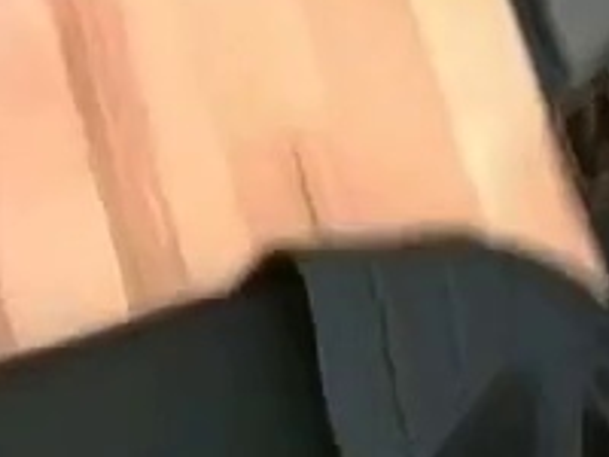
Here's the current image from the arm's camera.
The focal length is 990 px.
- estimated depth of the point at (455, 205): 39 cm
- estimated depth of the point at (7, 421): 31 cm
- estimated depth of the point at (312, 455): 32 cm
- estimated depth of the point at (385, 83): 40 cm
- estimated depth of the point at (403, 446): 32 cm
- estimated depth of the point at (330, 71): 39 cm
